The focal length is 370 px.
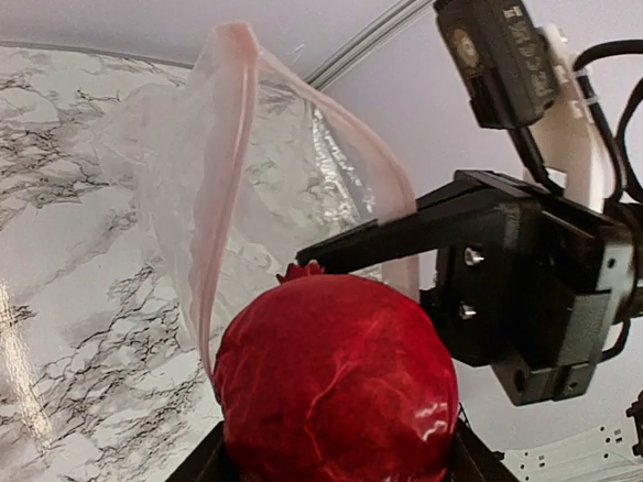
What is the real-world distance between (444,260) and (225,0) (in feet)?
1.65

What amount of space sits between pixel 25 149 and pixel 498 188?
39.9cm

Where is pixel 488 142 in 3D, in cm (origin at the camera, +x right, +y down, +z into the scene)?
(28.2, -16.9, 57.3)

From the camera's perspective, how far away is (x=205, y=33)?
49.0 centimetres

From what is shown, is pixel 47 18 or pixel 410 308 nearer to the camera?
pixel 410 308

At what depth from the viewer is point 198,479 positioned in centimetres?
6.4

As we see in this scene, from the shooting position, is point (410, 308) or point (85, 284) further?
point (85, 284)

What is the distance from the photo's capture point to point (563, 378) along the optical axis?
10.0cm

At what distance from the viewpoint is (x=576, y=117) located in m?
0.10

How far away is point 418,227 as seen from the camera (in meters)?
0.12

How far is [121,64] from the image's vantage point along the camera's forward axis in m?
0.41

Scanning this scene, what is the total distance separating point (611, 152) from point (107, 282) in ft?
1.21

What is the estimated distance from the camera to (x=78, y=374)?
0.819ft

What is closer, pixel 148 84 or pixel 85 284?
pixel 85 284

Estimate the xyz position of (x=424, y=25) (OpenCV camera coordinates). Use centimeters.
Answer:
(19.1, -40.8, 60.4)

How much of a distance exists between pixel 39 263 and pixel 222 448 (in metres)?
0.29

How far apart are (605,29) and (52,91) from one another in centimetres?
79.3

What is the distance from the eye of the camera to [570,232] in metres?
0.10

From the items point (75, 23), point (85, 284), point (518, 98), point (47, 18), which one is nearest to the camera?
point (518, 98)

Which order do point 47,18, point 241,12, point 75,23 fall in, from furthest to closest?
1. point 241,12
2. point 75,23
3. point 47,18

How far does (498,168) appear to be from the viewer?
1.867 feet

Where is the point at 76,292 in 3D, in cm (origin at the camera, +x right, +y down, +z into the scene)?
(-21.6, 4.4, 27.8)
